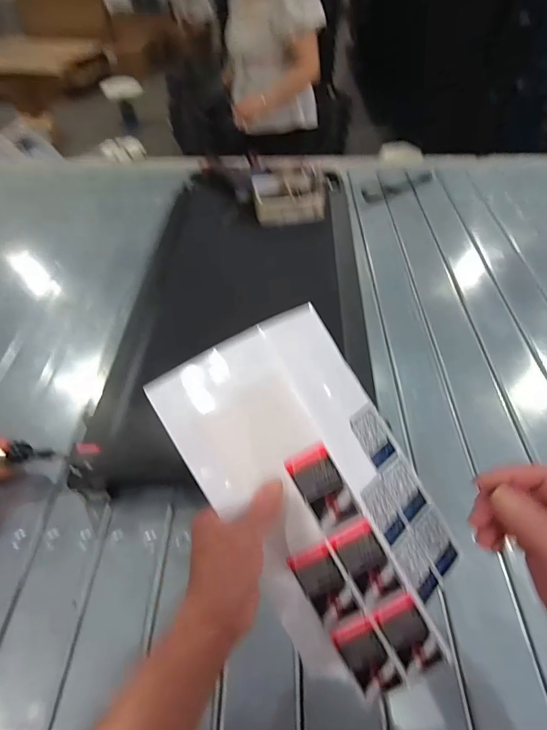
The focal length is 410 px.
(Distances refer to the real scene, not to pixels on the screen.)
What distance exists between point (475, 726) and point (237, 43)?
6.694 ft

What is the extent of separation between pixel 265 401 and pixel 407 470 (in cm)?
15.7

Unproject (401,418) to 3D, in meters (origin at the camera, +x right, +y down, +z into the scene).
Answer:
(0.238, 0.098, 0.768)

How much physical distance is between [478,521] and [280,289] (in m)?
0.96

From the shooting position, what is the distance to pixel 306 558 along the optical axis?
32.0 centimetres

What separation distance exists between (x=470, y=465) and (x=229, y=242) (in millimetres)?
820

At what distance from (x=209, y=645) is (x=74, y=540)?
45.9 cm

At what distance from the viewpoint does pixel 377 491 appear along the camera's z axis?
1.140ft

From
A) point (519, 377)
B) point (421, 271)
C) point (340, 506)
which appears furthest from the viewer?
point (421, 271)

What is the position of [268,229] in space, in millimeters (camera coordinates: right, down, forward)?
(-14, -371, 1132)

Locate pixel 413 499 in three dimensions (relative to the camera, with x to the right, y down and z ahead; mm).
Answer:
(125, 119, 368)

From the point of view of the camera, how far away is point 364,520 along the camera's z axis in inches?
12.47

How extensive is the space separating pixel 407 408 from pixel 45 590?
0.66 meters

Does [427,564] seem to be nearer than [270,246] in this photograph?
Yes

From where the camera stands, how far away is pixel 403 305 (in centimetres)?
99.4

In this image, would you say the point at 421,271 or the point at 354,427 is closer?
the point at 354,427

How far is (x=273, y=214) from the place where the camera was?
1092 millimetres

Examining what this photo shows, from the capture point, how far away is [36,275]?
1.30 metres

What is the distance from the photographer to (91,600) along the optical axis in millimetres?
590

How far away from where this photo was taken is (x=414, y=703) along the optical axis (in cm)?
50.9

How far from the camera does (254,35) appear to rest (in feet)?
5.07

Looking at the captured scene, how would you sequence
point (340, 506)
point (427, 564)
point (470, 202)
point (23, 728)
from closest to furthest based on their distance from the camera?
point (340, 506) < point (427, 564) < point (23, 728) < point (470, 202)

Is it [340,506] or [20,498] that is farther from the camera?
[20,498]
